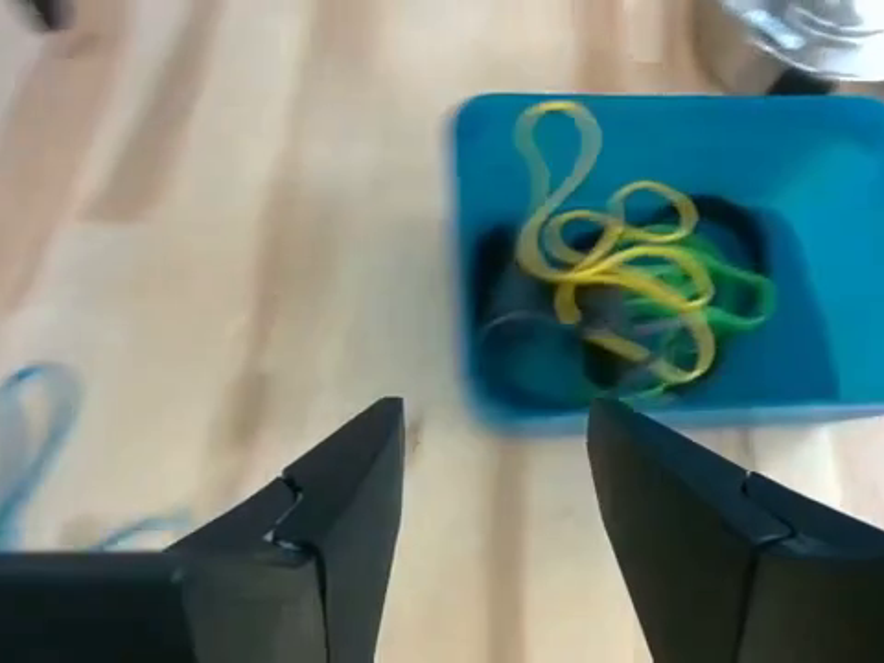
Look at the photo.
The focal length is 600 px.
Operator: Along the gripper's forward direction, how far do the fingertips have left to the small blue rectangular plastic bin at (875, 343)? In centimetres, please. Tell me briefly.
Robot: Roughly 13.5 centimeters.
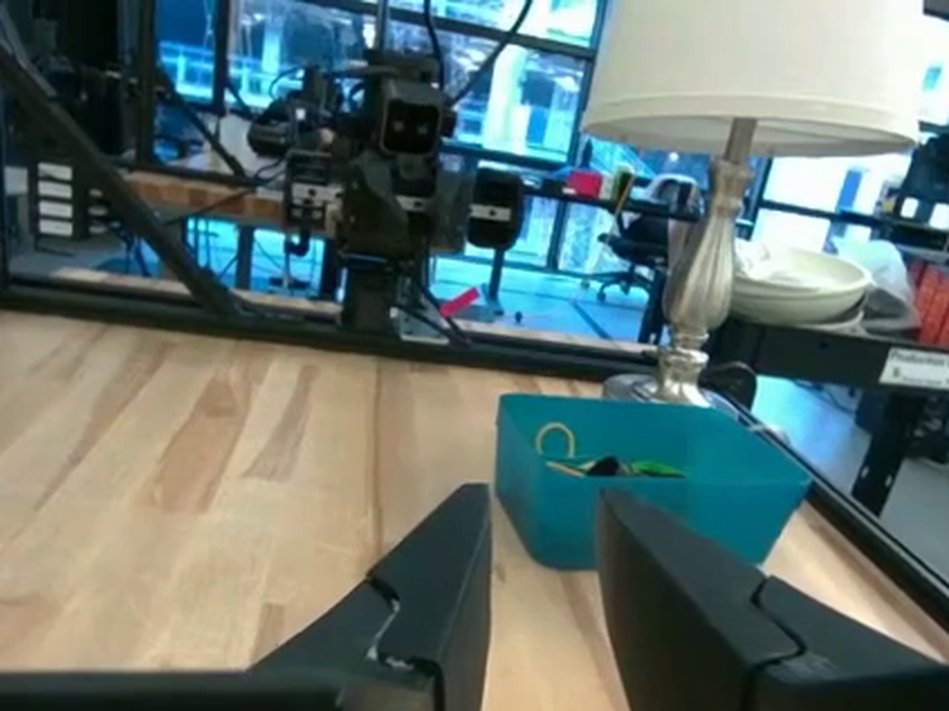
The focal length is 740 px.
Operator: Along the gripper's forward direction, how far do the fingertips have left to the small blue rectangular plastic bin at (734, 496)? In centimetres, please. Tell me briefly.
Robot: Roughly 29.7 centimeters.
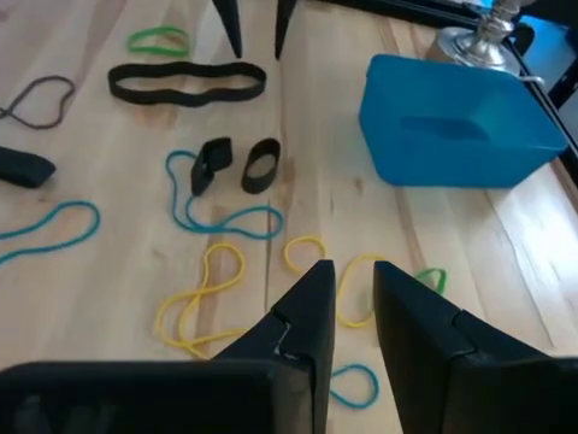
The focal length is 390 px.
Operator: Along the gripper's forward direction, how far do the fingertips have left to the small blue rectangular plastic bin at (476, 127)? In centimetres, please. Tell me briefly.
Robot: Roughly 38.7 centimeters.
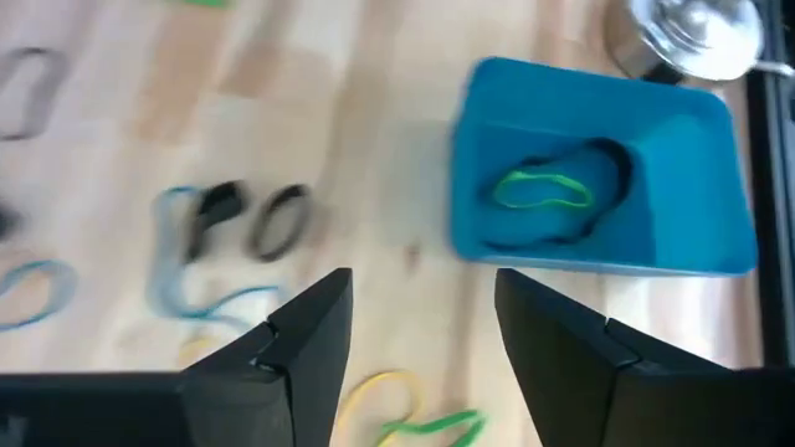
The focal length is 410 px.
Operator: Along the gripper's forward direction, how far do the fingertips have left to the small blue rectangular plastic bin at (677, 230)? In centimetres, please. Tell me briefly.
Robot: Roughly 18.0 centimeters.
